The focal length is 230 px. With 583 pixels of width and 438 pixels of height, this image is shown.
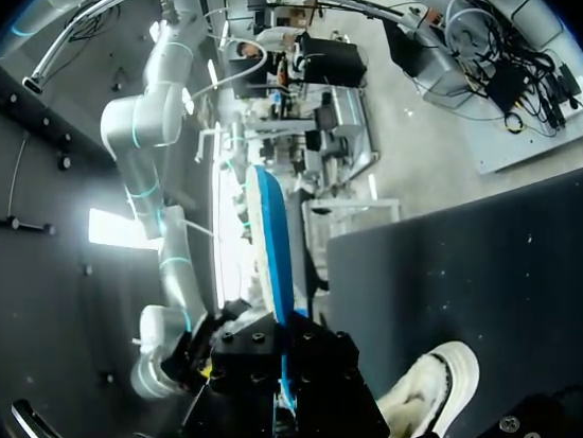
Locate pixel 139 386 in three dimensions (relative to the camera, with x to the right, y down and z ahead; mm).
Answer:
(-309, 334, 277)

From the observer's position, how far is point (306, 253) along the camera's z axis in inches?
52.23

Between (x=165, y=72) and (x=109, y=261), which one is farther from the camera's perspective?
(x=109, y=261)

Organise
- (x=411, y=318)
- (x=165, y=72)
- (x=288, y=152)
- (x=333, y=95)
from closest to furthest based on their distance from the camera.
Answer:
(x=411, y=318) → (x=165, y=72) → (x=333, y=95) → (x=288, y=152)

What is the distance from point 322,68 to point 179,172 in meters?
3.840

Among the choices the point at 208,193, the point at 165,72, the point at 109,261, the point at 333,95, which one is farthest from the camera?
the point at 208,193

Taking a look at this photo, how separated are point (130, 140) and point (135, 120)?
0.044m

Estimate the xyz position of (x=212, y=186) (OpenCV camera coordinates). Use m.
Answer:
(-1.825, -0.784, 4.955)

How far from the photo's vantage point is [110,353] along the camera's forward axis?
173.4 cm

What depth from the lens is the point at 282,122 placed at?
6.750 ft

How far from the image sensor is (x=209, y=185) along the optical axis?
16.264 ft

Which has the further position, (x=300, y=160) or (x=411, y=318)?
(x=300, y=160)

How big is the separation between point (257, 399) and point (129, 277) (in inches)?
138.70

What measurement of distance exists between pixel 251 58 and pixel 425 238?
6.721ft

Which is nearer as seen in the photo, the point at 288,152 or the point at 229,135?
the point at 229,135

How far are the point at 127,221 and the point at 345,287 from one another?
79.37 inches

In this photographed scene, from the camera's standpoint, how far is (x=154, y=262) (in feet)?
11.047

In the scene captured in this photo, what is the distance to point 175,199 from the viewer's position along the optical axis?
13.638 feet

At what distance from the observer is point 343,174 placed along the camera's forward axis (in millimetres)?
2386

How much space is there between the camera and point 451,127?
86.7cm

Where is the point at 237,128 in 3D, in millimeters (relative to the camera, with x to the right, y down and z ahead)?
(-447, -774, 1764)

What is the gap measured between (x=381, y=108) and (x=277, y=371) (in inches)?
75.38

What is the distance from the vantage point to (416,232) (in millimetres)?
277
